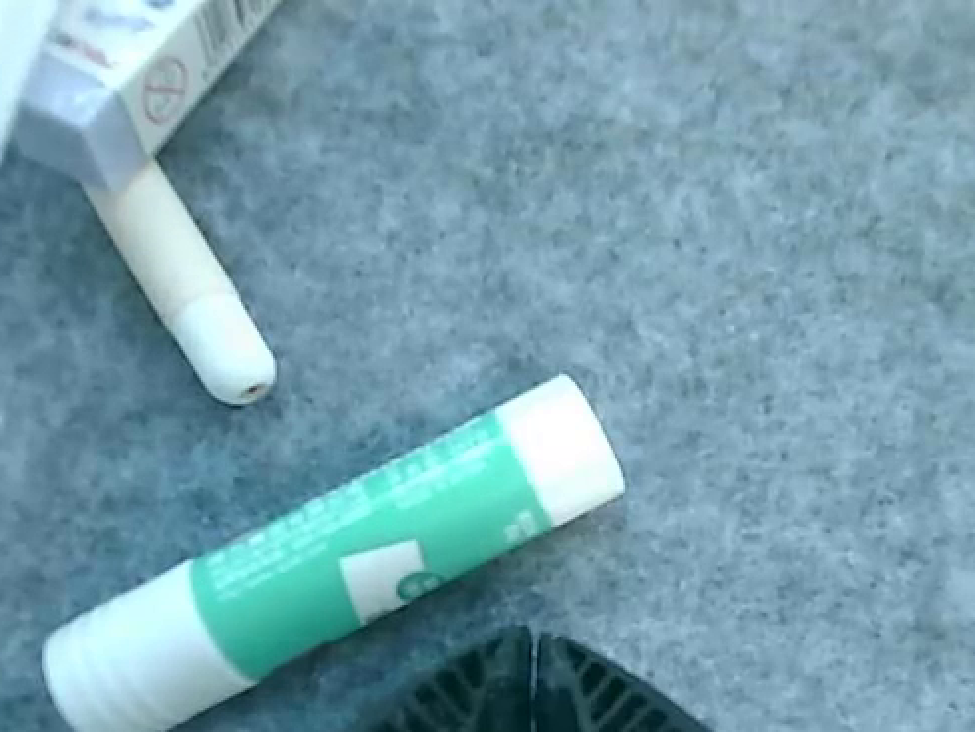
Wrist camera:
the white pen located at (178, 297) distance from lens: 14 centimetres
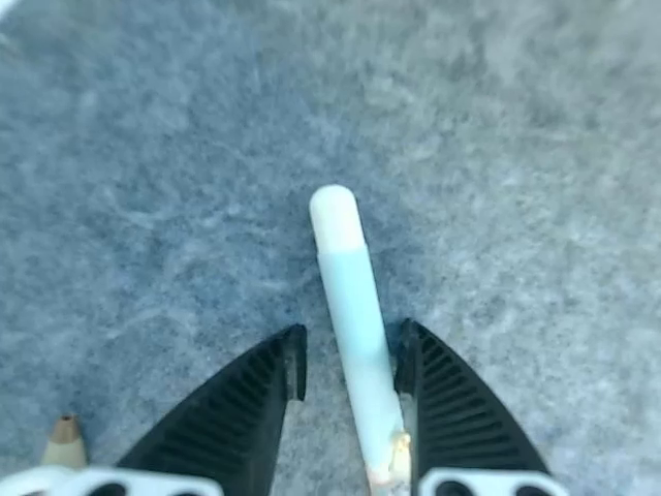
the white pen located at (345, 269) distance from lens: 12 centimetres
